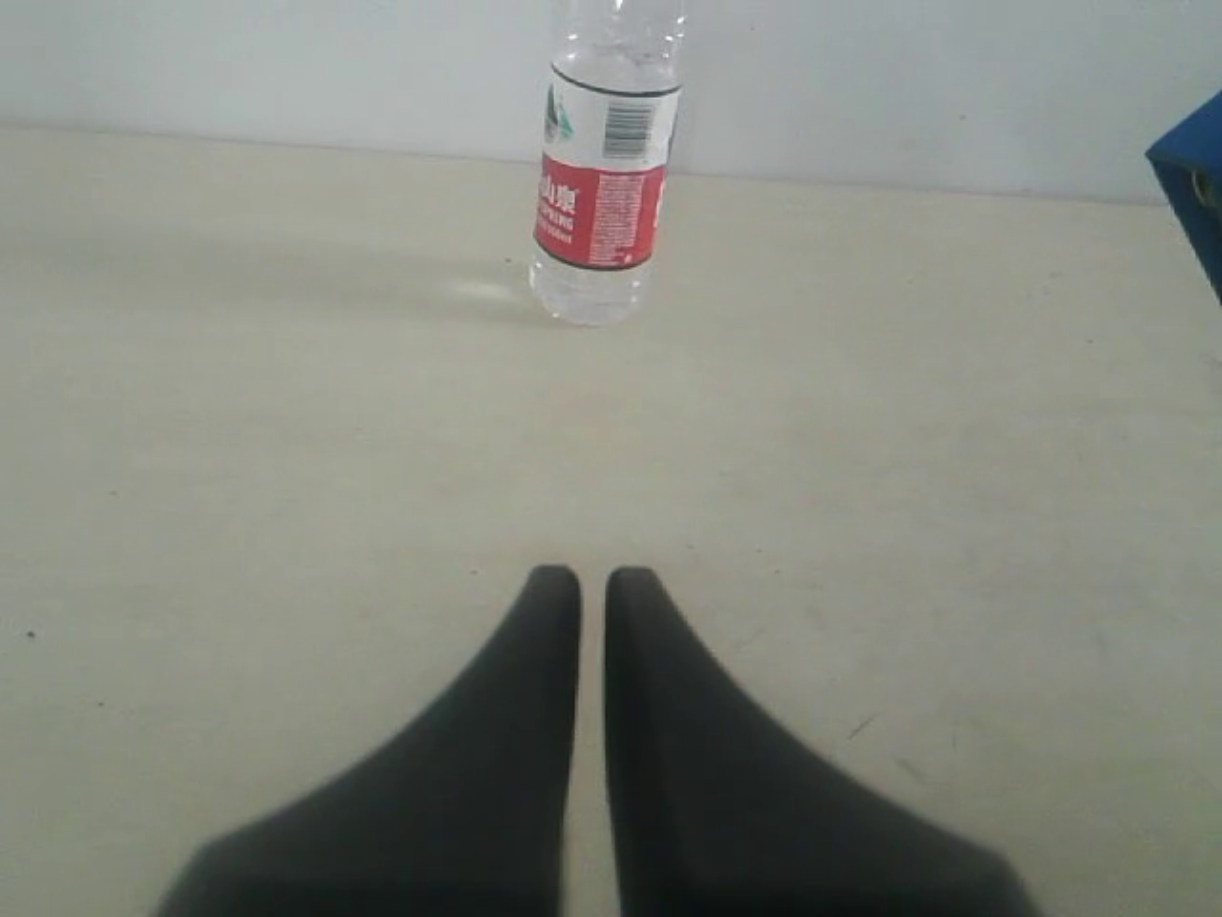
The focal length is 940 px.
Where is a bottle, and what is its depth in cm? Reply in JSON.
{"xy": [613, 96], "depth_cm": 43.0}
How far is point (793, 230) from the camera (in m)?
0.633
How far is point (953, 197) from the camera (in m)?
0.703
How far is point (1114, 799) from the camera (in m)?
0.301
